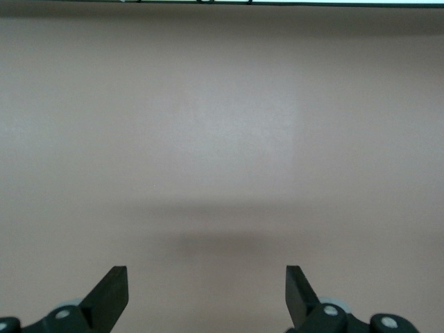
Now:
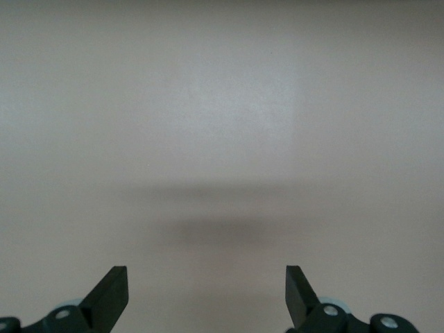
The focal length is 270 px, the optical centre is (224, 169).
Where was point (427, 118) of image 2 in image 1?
[420, 144]
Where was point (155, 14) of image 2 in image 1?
[165, 45]
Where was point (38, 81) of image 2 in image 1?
[54, 105]
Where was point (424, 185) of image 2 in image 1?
[420, 208]
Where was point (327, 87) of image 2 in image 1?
[325, 114]
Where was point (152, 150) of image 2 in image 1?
[159, 171]
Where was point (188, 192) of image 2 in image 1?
[192, 212]
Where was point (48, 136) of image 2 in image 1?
[60, 156]
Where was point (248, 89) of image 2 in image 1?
[250, 115]
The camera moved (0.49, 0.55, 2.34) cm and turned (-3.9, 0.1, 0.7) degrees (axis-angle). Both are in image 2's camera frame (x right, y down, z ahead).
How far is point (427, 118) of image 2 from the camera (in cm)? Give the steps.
Match in image 1: (420, 144)
Lens distortion: small
With the camera's turn undone = (420, 144) rotated by (3.9, -0.1, -0.7) degrees = (421, 123)
Disparity in x = 421 - 427 = -6 px, too small to triangulate
Depth: about 49.6 cm
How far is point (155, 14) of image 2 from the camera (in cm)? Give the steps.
Match in image 1: (165, 45)
Lens distortion: small
With the camera's turn undone = (165, 45) rotated by (3.9, -0.1, -0.7) degrees = (161, 23)
Disparity in y = 23 - 14 = 9 px, too small to triangulate
Depth: about 48.3 cm
